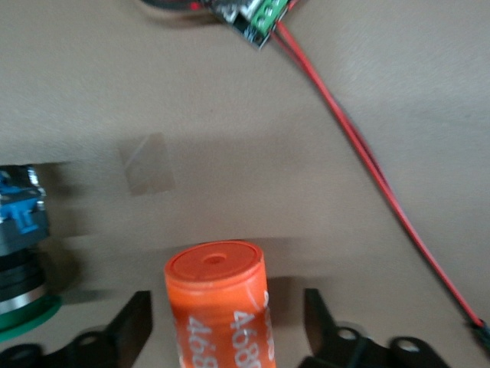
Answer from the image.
Question: the move, not forward, that aims the claw at the orange cylinder at 215,280?
(A) left by 0.2 cm / up by 3.0 cm (B) left by 0.2 cm / down by 3.0 cm
Answer: (A) left by 0.2 cm / up by 3.0 cm

Question: Find the distance between the orange cylinder at 215,280 and the camera.
(A) 19.3 cm (B) 11.7 cm (C) 4.3 cm (D) 7.1 cm
Answer: (B) 11.7 cm

